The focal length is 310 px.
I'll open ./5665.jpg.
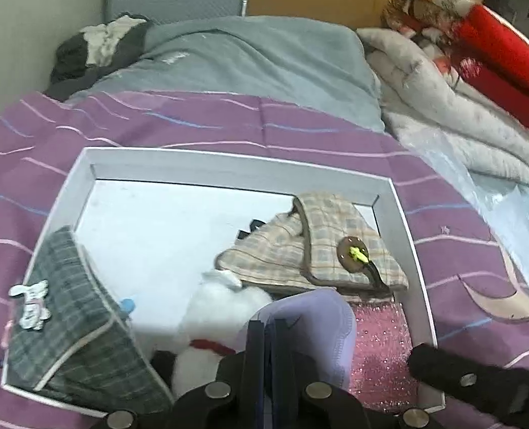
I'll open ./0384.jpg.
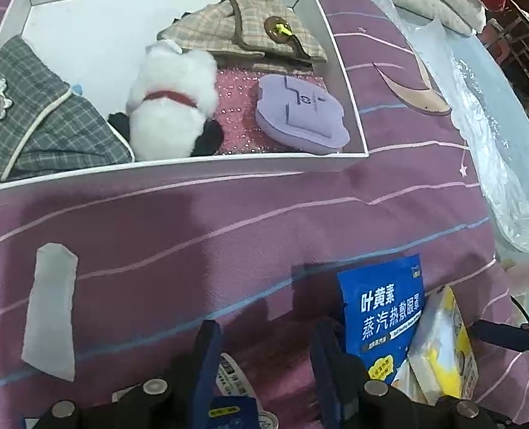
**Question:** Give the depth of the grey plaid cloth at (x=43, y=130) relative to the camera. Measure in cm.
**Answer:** around 13.4 centimetres

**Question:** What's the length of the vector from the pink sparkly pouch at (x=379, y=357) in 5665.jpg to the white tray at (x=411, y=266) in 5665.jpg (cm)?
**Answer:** around 7.2 centimetres

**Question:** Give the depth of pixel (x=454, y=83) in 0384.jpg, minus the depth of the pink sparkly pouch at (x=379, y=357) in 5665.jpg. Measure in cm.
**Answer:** 18.1 centimetres

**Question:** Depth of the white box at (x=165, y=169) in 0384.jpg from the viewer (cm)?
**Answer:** around 17.0 centimetres

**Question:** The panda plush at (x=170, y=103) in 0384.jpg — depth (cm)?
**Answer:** around 17.2 centimetres

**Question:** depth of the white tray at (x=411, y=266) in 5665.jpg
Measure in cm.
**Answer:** around 21.0 centimetres

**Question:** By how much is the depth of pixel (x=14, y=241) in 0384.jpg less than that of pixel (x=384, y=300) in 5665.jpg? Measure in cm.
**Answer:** 6.4 centimetres

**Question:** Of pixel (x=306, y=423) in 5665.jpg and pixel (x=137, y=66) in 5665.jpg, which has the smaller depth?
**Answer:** pixel (x=306, y=423) in 5665.jpg

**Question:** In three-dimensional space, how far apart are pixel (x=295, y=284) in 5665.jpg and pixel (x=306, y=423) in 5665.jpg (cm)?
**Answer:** around 12.2 centimetres

